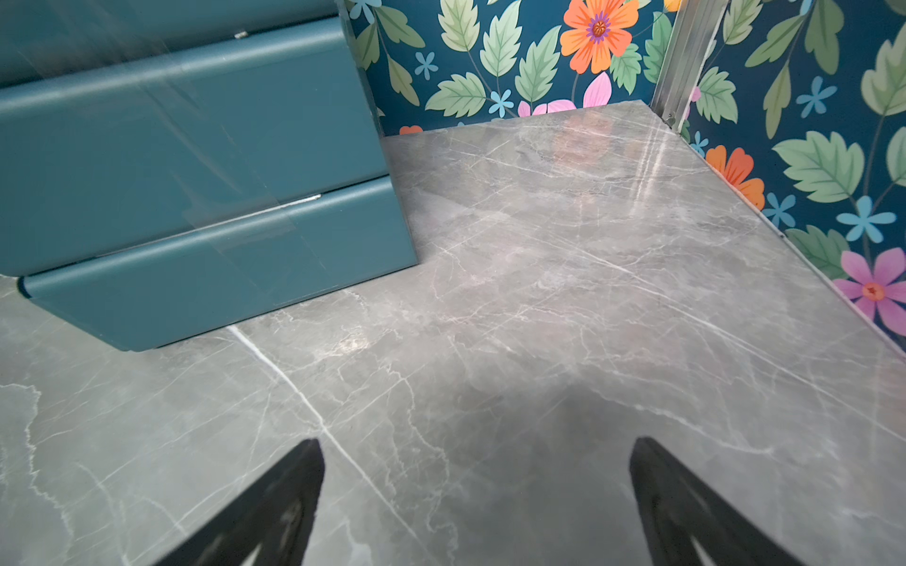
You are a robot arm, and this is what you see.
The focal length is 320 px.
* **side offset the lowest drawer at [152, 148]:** Left 14.8 cm.
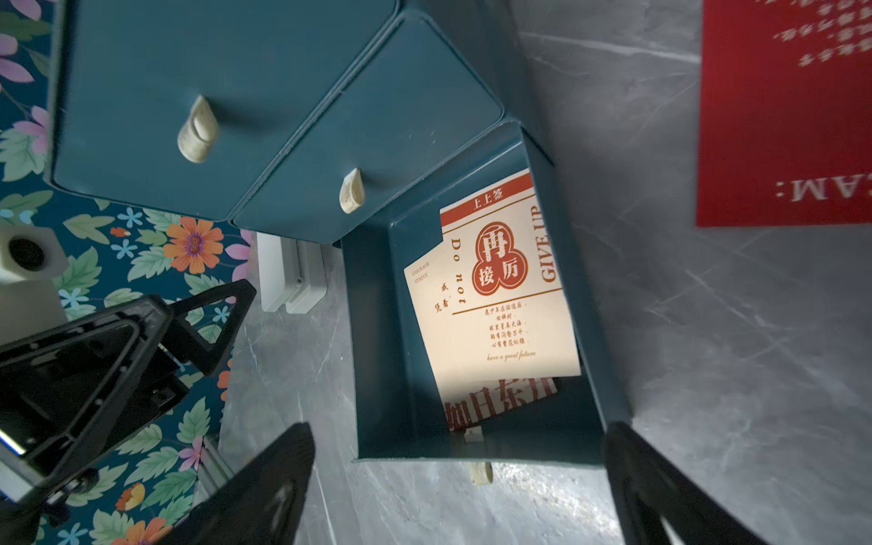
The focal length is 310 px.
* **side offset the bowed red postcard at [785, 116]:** Right 17.0 cm.
